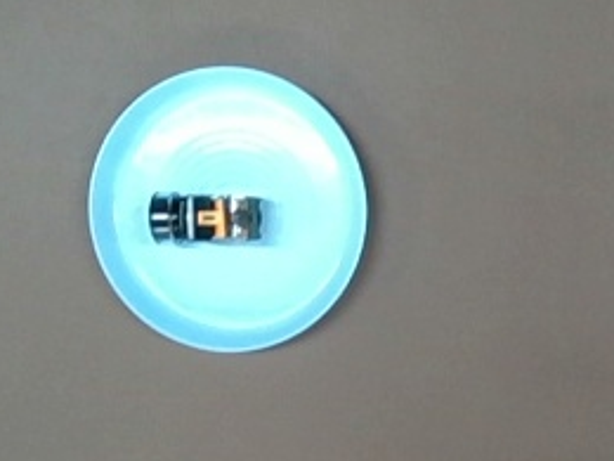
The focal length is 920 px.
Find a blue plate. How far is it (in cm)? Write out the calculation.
Pixel: (223, 131)
Opposite edges: (229, 67), (229, 351)
Apparent span = 351 − 67 = 284 px
Physical span ≈ 18.4 cm
Depth = focal length × physical span ÷ apparent span = 920 × 18.4 ÷ 284 = 59.6 cm
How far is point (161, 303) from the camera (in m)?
0.616
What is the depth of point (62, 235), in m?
0.622
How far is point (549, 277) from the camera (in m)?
0.610
